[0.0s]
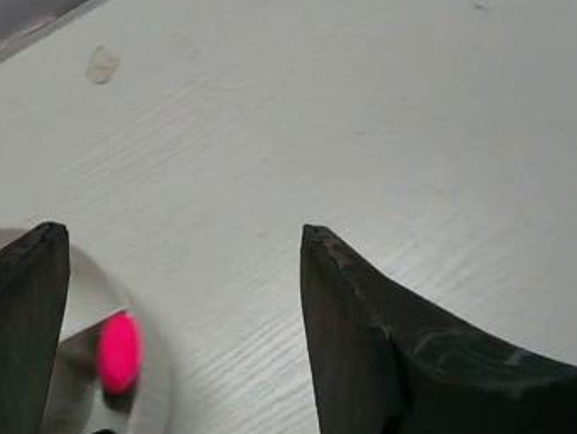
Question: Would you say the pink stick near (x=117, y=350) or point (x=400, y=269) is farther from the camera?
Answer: The farther one is point (x=400, y=269).

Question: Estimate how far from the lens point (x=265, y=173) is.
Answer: Depth: 42.7 centimeters.

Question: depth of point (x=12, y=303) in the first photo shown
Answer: Around 10.4 centimeters.

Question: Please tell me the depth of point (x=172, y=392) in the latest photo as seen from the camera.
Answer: Estimated at 38.2 centimeters.

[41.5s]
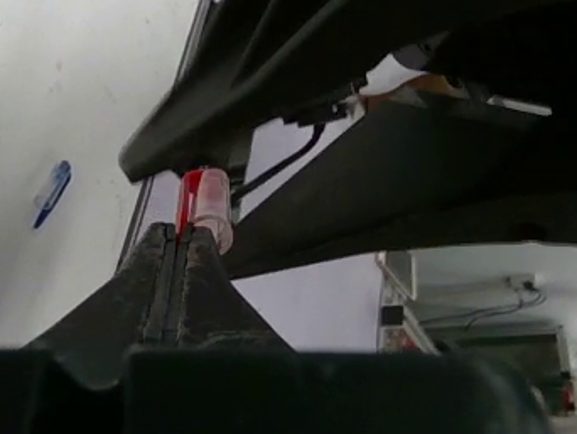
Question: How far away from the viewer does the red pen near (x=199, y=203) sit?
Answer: It's about 15.7 centimeters away.

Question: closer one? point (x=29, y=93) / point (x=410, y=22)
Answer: point (x=410, y=22)

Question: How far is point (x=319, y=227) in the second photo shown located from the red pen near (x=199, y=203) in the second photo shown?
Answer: It comes to 2.9 centimeters.

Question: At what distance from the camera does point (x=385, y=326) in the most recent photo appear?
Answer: 93.1 centimeters.

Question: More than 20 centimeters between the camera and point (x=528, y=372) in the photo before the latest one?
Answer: no

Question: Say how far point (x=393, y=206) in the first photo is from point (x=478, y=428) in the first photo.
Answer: About 36.5 centimeters apart.

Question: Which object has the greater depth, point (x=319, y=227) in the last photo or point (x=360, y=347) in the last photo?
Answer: point (x=360, y=347) in the last photo

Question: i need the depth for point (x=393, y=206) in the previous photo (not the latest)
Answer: 41.5 centimeters.

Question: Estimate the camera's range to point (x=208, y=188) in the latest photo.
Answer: The camera is 16.1 centimeters from point (x=208, y=188) in the latest photo.

